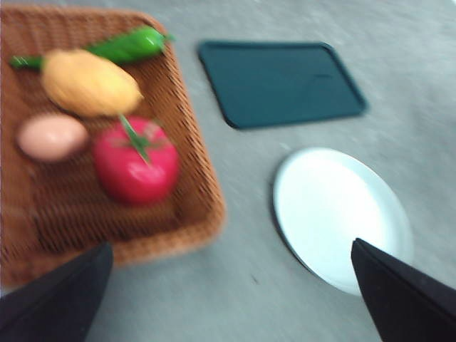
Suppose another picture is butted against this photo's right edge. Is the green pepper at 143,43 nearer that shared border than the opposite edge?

No.

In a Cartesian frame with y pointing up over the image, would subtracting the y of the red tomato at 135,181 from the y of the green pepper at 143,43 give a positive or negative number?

Positive.

